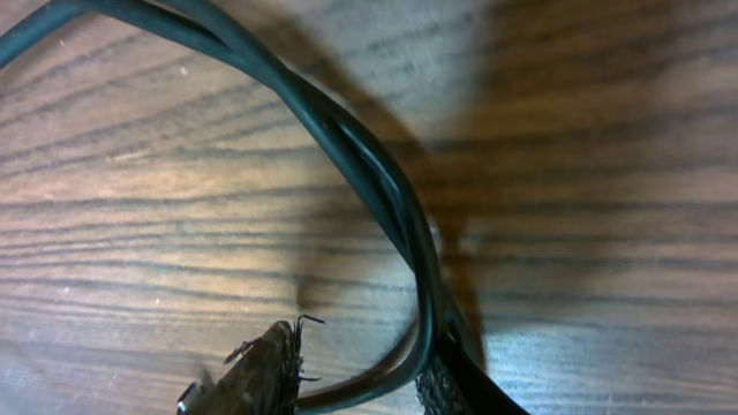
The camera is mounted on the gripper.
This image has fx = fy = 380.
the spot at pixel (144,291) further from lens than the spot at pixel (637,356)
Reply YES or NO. YES.
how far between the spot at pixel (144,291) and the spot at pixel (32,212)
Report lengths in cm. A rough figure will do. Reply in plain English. Straight-line distance, the spot at pixel (144,291) to the spot at pixel (32,212): 4 centimetres.
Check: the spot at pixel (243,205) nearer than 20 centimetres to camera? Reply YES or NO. YES.
